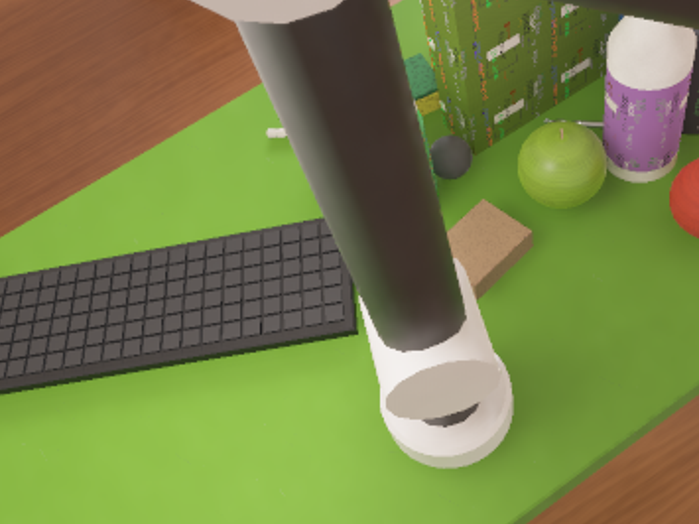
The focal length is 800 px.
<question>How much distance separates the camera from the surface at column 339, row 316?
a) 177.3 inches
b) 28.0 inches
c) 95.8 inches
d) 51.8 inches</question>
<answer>b</answer>
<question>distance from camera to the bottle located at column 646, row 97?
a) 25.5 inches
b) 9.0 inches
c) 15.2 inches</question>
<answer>a</answer>
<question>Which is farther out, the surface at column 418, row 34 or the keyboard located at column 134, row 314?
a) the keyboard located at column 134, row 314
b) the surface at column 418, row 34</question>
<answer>b</answer>
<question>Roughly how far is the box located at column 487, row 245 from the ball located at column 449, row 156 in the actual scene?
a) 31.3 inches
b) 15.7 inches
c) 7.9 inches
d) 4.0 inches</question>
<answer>d</answer>
